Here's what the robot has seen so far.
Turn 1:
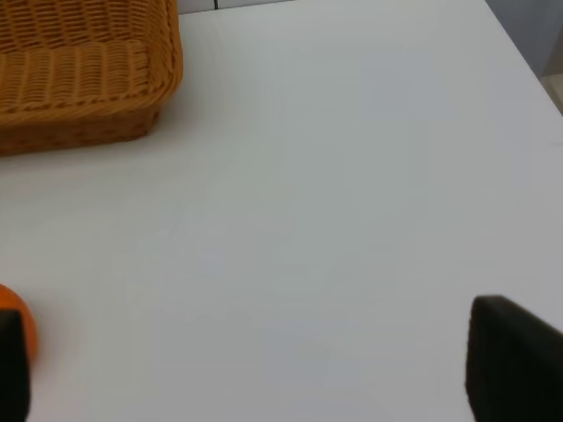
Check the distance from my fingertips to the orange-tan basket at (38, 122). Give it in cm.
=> 39.9 centimetres in a straight line.
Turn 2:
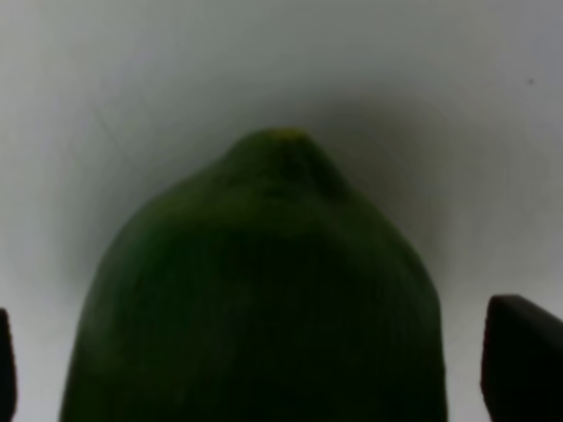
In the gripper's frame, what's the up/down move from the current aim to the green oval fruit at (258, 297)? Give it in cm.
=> Approximately 2.1 centimetres up.
